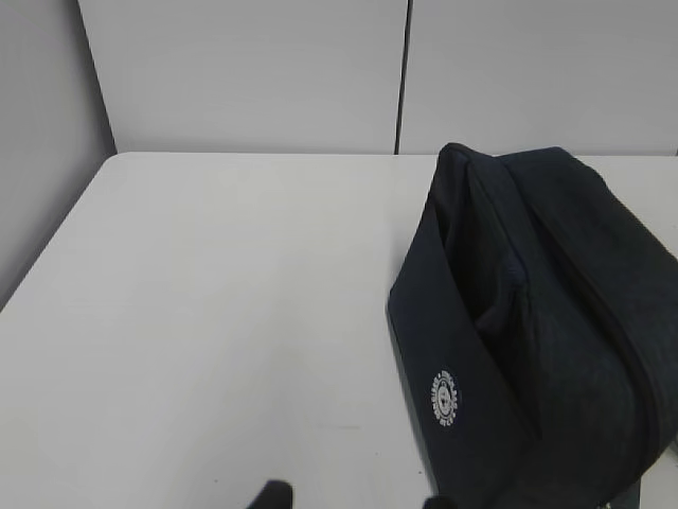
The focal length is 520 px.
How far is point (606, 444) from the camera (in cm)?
25.9
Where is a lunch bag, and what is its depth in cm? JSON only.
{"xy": [540, 330], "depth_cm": 26.8}
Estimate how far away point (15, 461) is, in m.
0.353
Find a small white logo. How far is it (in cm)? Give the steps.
Pixel: (447, 398)
Opposite edges: (444, 370), (444, 426)
Size in the image = 426 − 370 = 56 px
True size ≈ 3.6 cm
Depth = focal length × true size ÷ size in the image = 520 × 3.6 ÷ 56 = 33.4 cm
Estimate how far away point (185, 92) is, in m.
0.623
